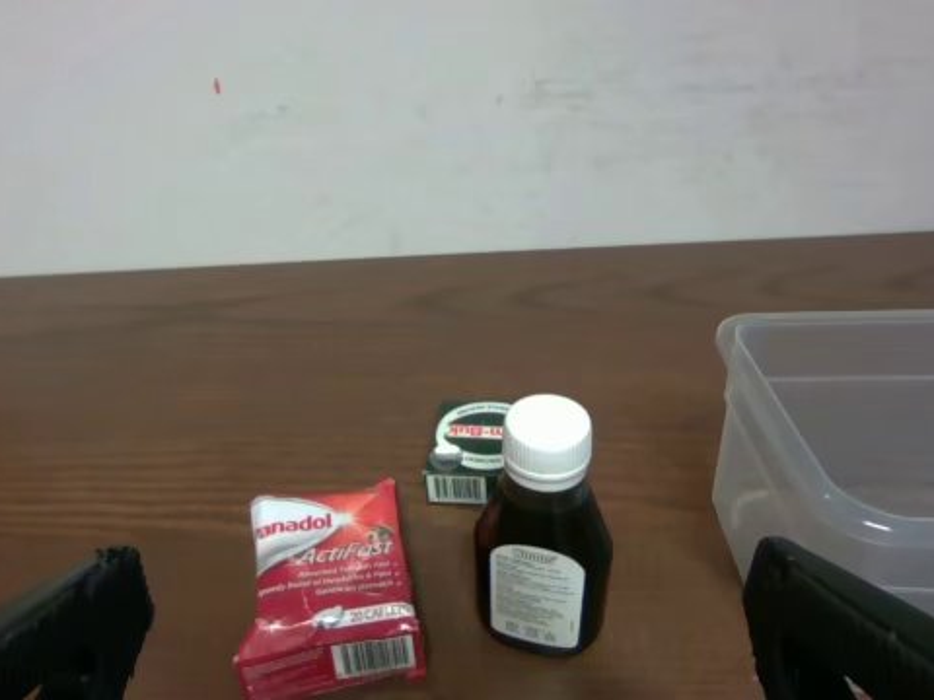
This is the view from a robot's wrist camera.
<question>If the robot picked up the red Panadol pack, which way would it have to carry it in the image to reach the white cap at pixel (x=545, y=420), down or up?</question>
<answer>up</answer>
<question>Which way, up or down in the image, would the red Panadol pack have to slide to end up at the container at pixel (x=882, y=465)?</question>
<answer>up</answer>
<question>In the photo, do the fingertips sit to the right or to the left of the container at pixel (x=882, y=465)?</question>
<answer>left</answer>
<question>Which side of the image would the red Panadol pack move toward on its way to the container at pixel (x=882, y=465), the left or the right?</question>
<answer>right</answer>
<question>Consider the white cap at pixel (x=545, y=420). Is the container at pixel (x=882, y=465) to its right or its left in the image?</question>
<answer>right</answer>
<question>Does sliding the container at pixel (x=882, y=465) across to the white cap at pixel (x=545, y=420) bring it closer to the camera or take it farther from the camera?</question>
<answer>closer</answer>
